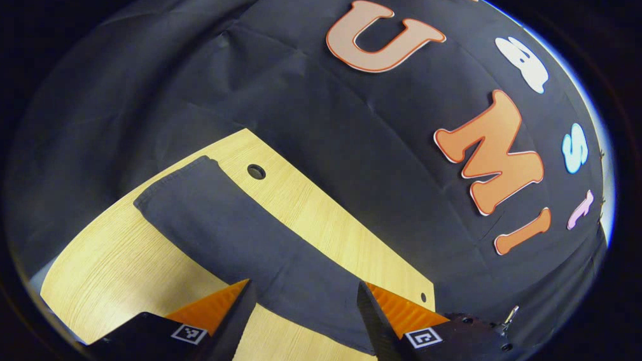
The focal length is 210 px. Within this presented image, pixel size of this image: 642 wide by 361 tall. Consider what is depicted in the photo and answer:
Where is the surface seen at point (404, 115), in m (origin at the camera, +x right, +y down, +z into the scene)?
(0.223, -0.200, 0.489)

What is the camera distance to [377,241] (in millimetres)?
683

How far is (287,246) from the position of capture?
41.2cm

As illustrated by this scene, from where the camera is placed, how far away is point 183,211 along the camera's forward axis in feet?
0.99

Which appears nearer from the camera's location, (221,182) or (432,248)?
(221,182)

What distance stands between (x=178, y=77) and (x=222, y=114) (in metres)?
0.24

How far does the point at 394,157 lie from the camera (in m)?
0.56

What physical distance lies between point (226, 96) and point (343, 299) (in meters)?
0.79

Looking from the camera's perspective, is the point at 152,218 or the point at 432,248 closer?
the point at 152,218

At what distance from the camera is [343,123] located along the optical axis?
0.57 meters

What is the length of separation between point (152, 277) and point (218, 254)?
131mm

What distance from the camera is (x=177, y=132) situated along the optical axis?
0.61 meters

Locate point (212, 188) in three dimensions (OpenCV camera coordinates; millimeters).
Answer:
(-223, 14, 380)

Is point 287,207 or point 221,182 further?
point 287,207

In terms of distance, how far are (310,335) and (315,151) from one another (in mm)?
575

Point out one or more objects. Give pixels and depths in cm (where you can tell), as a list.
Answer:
- jeans [233,233]: 34.7 cm
- booth wall [309,113]: 59.1 cm
- table [125,265]

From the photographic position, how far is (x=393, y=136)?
530mm

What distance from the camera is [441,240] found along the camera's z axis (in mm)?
636
